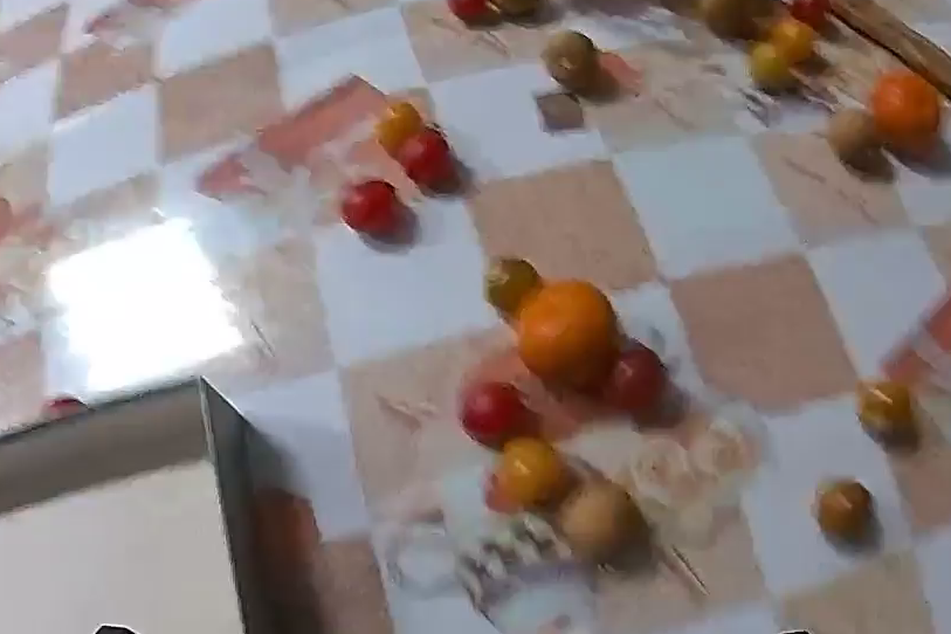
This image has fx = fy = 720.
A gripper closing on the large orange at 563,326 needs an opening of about 3.3 centimeters.
